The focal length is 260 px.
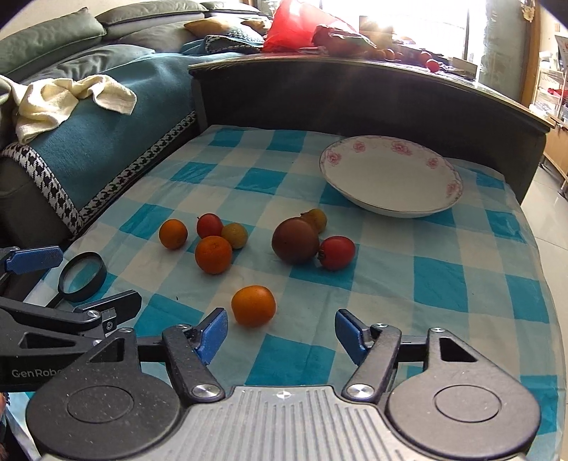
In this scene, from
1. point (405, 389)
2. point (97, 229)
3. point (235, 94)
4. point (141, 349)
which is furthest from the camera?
point (235, 94)

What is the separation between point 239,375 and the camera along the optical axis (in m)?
0.167

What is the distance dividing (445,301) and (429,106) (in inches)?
11.16

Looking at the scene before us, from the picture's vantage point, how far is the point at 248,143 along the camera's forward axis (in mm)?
406

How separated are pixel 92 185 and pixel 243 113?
282 mm

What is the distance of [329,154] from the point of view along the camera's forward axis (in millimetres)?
315

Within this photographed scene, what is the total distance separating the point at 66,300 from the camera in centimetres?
20.1

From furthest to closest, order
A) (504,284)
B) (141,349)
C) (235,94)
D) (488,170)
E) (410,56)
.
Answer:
(410,56)
(235,94)
(488,170)
(504,284)
(141,349)

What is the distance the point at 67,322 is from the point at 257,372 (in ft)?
0.413

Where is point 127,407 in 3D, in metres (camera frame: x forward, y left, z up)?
(0.043, 0.035, -0.035)

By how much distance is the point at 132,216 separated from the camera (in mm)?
293

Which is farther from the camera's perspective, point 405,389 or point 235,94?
point 235,94

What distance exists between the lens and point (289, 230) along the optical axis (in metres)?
0.219

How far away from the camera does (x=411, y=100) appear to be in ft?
0.993

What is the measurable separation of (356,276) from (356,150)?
20.4 cm

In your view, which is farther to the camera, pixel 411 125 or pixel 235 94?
pixel 235 94

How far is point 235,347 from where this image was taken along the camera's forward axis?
0.183 meters

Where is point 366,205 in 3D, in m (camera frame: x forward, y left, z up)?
(0.243, -0.079, 0.043)

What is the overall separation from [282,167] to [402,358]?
0.312 m

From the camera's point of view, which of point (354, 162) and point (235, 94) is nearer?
point (354, 162)

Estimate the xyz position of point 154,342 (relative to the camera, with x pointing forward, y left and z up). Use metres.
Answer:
(0.081, 0.046, -0.033)

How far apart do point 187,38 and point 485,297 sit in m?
1.441

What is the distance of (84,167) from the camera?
0.841 ft
